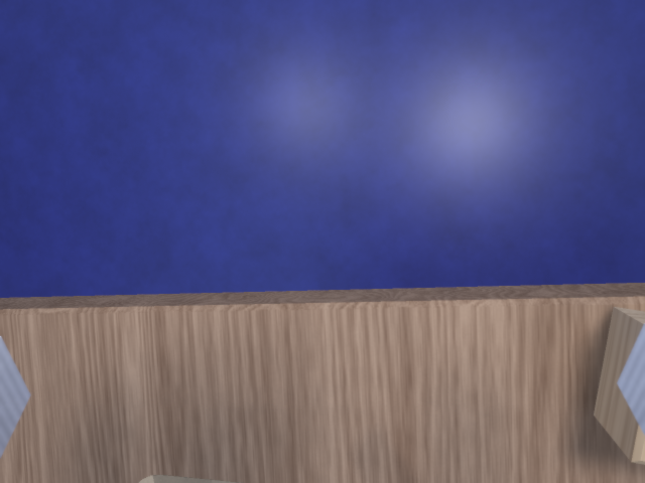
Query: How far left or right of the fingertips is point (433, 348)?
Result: Right 3.6 centimetres.
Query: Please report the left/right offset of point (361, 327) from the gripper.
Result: Right 1.3 centimetres.
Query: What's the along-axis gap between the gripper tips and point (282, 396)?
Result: About 5.8 centimetres.
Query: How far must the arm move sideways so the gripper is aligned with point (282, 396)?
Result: Left 1.3 centimetres.
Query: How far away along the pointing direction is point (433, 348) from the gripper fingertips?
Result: About 6.0 centimetres.
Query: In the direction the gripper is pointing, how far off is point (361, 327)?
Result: About 6.7 centimetres.
